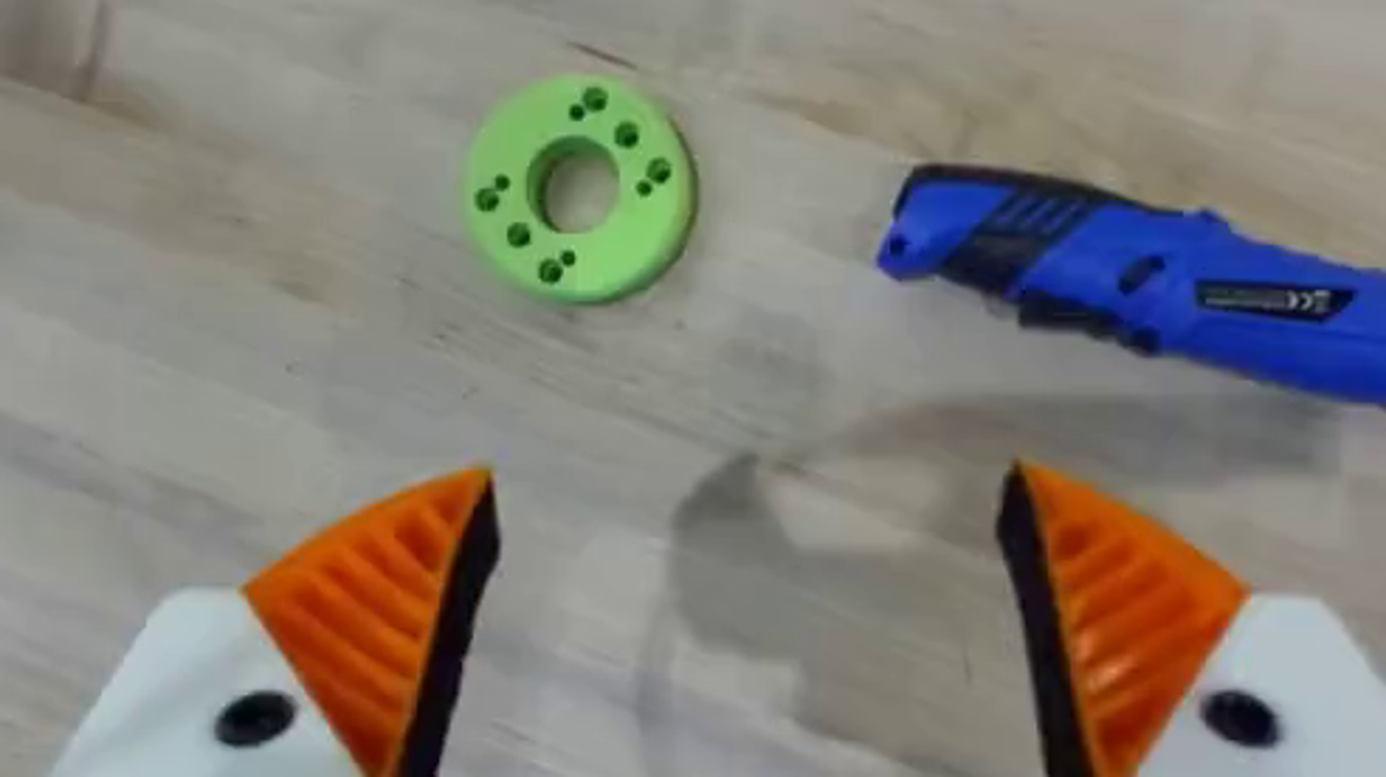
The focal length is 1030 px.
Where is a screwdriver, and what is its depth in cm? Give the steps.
Position in the image: (1173, 285)
Edges: (1186, 358), (1220, 219)
Apparent size = sqrt((1220 - 1186)**2 + (358 - 219)**2) = 143 px
True size ~ 5.0 cm
Distance = focal length * true size / apparent size = 1030 * 5.0 / 143 = 36.0 cm
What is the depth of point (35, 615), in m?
0.448
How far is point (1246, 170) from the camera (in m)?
0.391
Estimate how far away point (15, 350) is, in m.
0.447
